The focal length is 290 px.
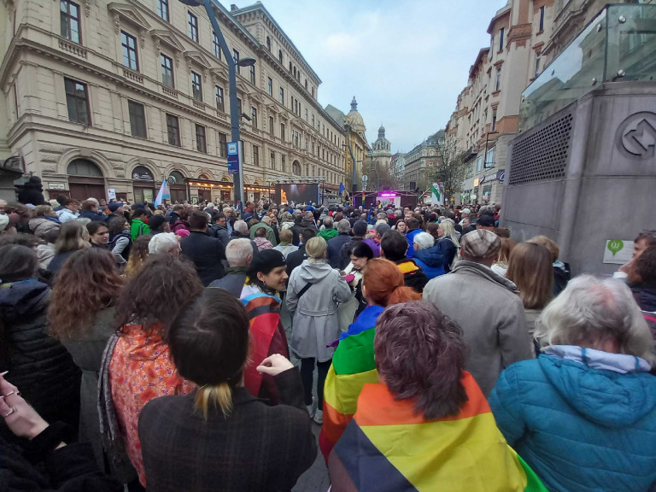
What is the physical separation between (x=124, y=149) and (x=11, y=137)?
7287 mm

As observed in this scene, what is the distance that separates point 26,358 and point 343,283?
2.43 meters

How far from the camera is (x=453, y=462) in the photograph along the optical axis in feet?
3.06

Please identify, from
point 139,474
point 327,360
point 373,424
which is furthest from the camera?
point 327,360

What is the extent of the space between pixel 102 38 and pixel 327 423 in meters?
23.0

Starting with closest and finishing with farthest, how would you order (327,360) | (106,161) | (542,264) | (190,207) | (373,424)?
(373,424)
(542,264)
(327,360)
(190,207)
(106,161)

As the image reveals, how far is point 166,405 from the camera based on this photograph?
3.61ft

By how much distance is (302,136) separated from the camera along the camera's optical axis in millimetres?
43031

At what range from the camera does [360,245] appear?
318cm

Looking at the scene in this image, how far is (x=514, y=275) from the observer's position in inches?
91.9

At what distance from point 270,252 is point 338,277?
88 cm

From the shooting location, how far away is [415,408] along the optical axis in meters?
1.01

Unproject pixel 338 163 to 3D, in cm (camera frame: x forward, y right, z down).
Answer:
(6338, 235, -1812)

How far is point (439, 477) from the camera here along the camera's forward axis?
919 millimetres

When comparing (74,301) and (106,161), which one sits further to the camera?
(106,161)

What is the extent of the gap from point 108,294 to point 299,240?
15.1 feet

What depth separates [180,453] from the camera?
1010mm

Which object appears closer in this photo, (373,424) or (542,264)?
(373,424)

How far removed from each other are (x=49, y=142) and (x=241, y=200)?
12.0m

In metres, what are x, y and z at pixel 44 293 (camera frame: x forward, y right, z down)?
(1.87, -1.84, 0.31)

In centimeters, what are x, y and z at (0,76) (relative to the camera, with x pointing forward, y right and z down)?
(1731, -1967, -1018)

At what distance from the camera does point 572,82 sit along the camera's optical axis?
5.21m

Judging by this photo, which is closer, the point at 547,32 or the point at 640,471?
the point at 640,471
